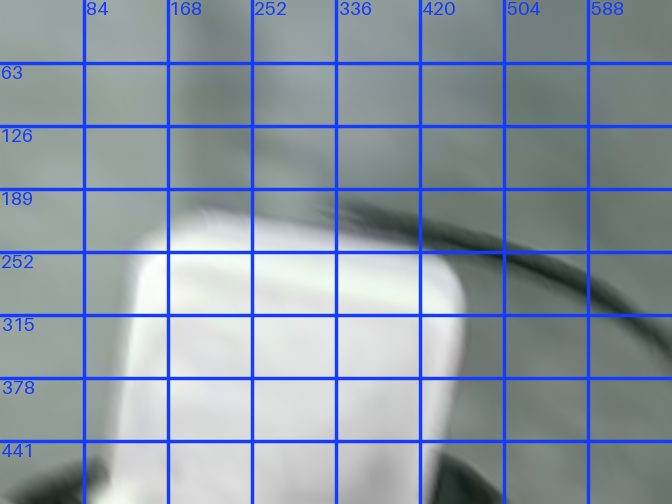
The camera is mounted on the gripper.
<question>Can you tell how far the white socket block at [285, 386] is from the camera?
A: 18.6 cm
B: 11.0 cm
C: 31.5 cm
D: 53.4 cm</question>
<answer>B</answer>
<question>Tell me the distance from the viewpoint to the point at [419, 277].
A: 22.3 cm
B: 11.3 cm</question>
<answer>B</answer>
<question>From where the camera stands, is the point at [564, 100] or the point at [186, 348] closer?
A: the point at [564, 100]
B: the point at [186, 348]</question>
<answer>B</answer>
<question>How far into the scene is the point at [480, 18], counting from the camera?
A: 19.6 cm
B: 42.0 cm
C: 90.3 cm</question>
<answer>A</answer>
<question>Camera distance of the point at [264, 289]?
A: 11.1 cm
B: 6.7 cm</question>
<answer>A</answer>
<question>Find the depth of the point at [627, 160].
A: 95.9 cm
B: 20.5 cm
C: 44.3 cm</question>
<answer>B</answer>
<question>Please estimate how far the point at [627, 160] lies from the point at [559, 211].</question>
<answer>1.5 cm</answer>
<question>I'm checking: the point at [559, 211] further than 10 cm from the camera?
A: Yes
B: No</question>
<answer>A</answer>
